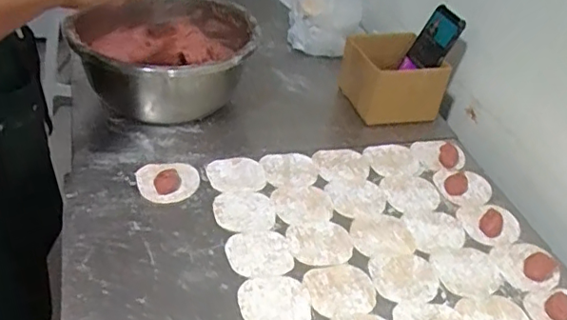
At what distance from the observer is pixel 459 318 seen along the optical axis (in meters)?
0.646

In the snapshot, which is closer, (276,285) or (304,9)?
(276,285)

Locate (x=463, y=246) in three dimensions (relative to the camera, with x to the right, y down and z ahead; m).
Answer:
(0.232, 0.111, 0.736)

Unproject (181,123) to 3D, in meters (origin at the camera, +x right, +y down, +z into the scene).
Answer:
(-0.158, -0.057, 0.883)

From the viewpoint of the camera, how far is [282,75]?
1.013 meters

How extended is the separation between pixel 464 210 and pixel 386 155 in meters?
0.142

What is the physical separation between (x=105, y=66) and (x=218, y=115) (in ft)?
0.612

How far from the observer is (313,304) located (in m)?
0.639

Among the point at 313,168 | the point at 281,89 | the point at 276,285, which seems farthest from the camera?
the point at 281,89

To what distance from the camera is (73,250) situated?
0.670 meters

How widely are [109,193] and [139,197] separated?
37mm

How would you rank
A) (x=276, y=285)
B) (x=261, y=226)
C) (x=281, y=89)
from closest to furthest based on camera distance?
1. (x=276, y=285)
2. (x=261, y=226)
3. (x=281, y=89)

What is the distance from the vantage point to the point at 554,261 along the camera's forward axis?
71.0cm

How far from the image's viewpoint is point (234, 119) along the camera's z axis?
0.901 metres

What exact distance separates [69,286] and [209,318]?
0.519 feet

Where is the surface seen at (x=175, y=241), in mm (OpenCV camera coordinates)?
(-130, 98, 690)

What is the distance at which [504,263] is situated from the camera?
2.343ft

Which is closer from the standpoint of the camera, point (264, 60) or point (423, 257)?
point (423, 257)

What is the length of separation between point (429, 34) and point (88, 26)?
0.546 metres

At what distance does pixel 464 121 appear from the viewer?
95.5 centimetres

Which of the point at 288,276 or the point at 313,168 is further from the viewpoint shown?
the point at 313,168

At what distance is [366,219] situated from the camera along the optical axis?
2.473ft

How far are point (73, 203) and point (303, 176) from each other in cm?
30.4
